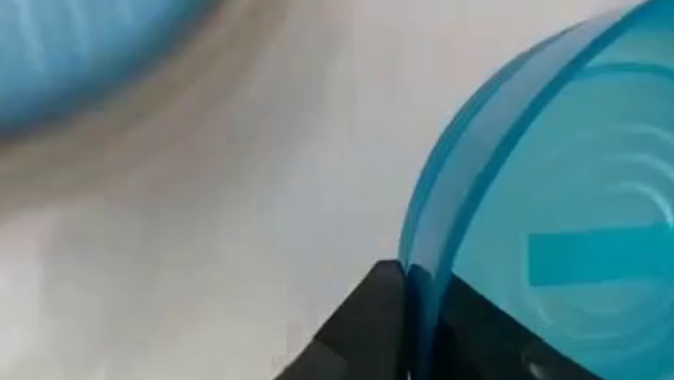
The spot at pixel (562, 171) lies at roughly 12 centimeters from the camera.
The spot at pixel (407, 272) sits 10 centimeters from the camera.
From the spot at pixel (562, 171) to the spot at pixel (42, 249) it is 15 centimeters.
The Euclidean distance from the spot at pixel (422, 63) to the spot at pixel (407, 272) measures 13 centimeters.
As for the spot at pixel (42, 249) and the spot at pixel (635, 35), the farther away is the spot at pixel (42, 249).
